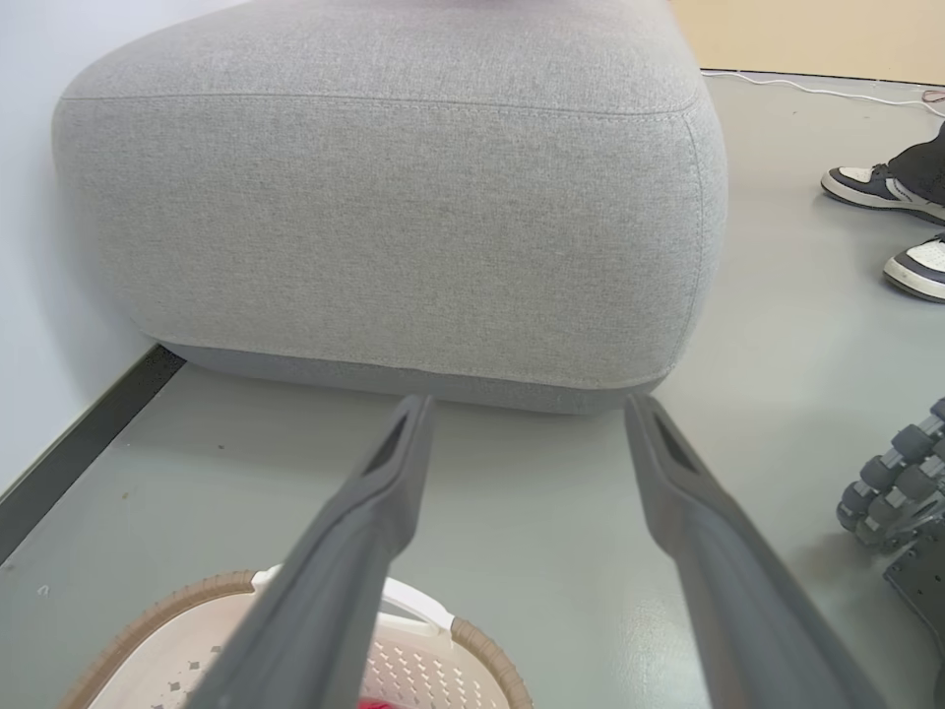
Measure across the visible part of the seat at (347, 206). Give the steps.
Real span ≈ 52.0 cm
Edges: (67, 206), (725, 206)
Span in the image = 725 - 67 = 658 px
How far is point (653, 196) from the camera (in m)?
0.314
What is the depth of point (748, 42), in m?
1.618
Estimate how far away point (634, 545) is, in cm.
43.1
